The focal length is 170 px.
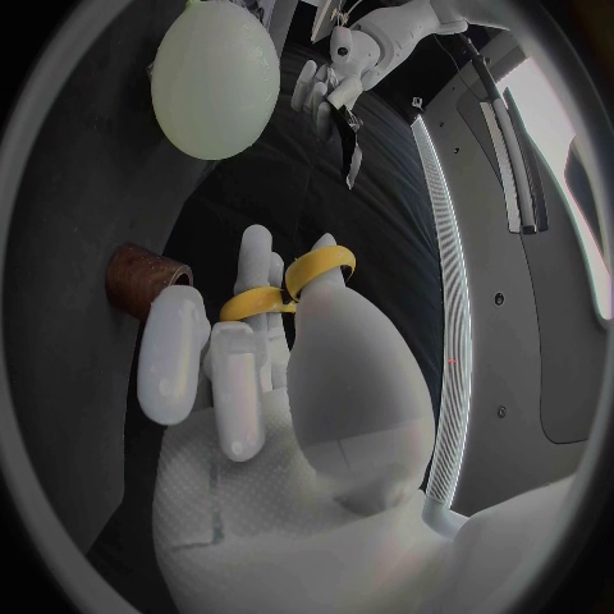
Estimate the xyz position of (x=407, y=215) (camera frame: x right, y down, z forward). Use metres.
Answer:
(0.904, -0.629, 1.256)

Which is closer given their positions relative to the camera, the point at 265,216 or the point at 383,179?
the point at 265,216

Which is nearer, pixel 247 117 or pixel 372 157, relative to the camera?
pixel 247 117

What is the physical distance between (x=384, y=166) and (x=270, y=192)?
1117 mm

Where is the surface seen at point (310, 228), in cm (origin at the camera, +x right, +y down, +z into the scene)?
(3.8, -31.6, 84.0)

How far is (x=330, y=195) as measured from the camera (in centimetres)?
93.5

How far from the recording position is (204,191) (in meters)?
0.654

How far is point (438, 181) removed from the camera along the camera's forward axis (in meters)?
1.385

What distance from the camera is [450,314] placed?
1.206 metres

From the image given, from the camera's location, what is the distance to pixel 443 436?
0.957 m

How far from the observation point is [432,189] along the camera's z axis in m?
1.449

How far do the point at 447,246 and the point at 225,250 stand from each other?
186.3 centimetres

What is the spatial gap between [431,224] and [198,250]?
1.984 m

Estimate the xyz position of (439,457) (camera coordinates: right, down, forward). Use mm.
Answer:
(1087, 961, 914)

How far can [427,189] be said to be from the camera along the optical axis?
1.508m

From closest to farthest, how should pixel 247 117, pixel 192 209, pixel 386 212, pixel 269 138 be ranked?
pixel 247 117, pixel 192 209, pixel 269 138, pixel 386 212

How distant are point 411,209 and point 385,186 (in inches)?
13.26

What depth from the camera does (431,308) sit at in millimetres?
1211

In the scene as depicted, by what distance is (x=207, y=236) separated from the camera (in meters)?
0.643

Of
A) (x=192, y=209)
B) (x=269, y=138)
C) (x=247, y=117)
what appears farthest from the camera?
(x=269, y=138)

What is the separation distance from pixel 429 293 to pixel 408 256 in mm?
330

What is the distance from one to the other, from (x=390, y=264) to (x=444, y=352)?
82.4 cm

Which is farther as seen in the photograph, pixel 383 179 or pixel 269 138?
pixel 383 179
